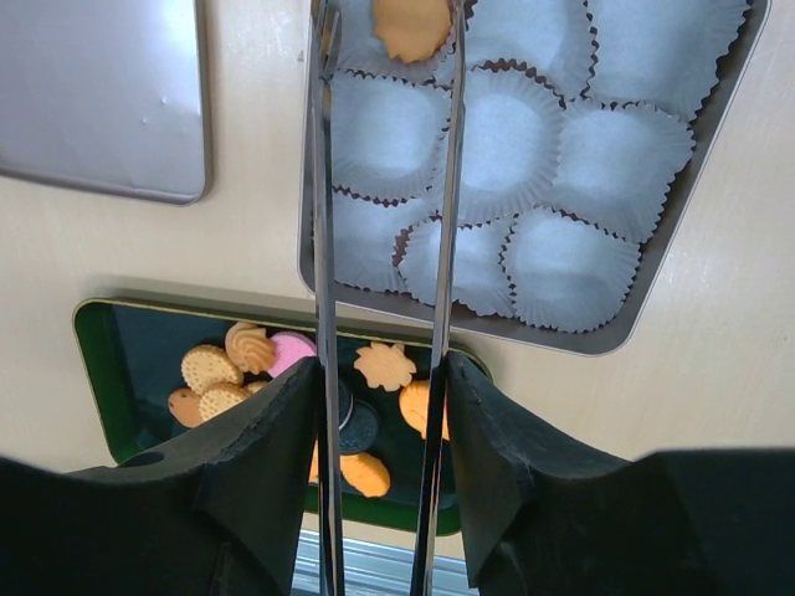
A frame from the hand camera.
Planning a pinch grasp on the orange cookie at column 381, row 363: how wide is it?
=> 1.7 inches
